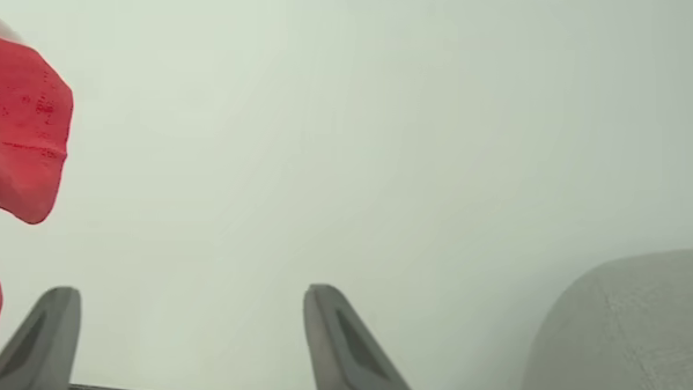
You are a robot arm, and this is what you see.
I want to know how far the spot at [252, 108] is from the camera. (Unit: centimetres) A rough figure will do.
65cm
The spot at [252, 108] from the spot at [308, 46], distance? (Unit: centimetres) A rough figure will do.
9cm
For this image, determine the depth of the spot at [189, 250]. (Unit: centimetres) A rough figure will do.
72cm
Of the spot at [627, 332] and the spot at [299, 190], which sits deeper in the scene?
the spot at [299, 190]
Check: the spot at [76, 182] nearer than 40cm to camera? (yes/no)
no
